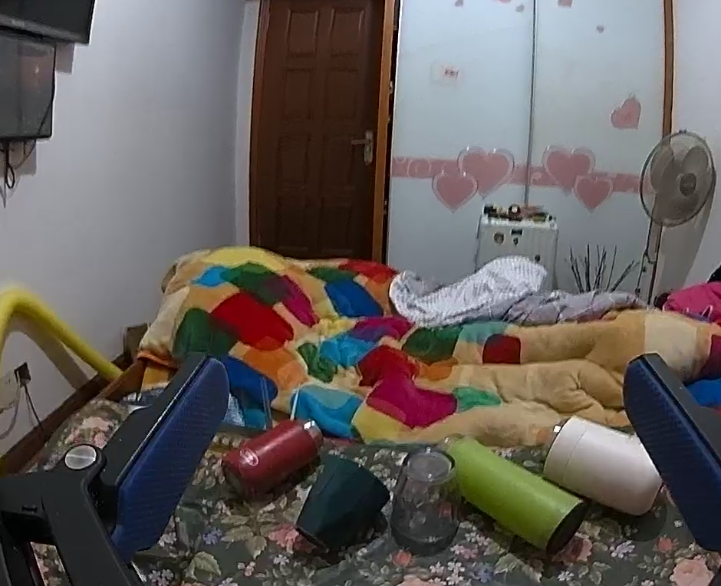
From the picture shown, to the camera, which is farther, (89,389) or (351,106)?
(351,106)

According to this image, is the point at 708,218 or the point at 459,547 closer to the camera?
the point at 459,547

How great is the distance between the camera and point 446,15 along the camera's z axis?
2.06 metres

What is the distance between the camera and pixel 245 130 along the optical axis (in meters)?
2.97

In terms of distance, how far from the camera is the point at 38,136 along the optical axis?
3.670ft

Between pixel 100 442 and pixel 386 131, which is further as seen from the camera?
pixel 386 131

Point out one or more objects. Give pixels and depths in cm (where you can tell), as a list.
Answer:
- white tumbler (603, 464): 43.4 cm
- dark green cup (342, 502): 43.4 cm
- patchwork quilt (394, 344): 103.0 cm
- lime green tumbler (517, 483): 44.0 cm
- clear glass (423, 501)
- red bottle (271, 455): 51.4 cm

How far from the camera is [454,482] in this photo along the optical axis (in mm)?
438

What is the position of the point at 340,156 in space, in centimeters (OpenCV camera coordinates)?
(-14.0, -86.5, 293.5)

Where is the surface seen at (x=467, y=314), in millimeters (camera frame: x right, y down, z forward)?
(257, 55, 1123)

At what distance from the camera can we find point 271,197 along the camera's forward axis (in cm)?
308.4

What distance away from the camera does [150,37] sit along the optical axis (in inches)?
68.27

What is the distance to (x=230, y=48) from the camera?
2.63 m

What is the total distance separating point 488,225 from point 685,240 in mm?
1059

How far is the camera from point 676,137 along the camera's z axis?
1.61 meters

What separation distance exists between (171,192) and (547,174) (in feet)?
6.31

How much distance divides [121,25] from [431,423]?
181.3 cm

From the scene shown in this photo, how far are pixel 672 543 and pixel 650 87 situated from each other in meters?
2.43
